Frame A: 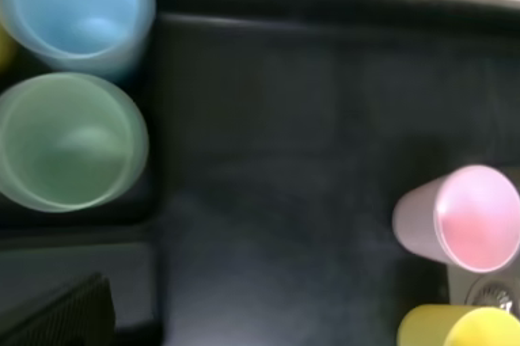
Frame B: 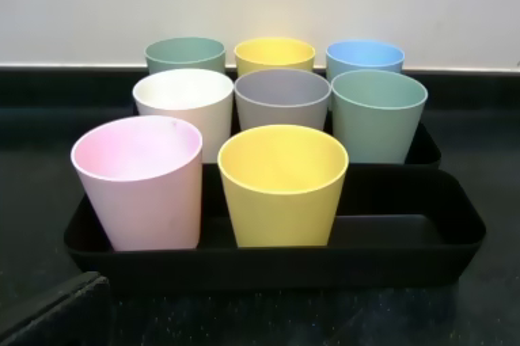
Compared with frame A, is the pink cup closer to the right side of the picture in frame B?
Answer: no
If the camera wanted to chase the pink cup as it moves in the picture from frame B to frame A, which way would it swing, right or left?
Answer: right
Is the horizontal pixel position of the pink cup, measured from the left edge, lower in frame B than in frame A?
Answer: yes
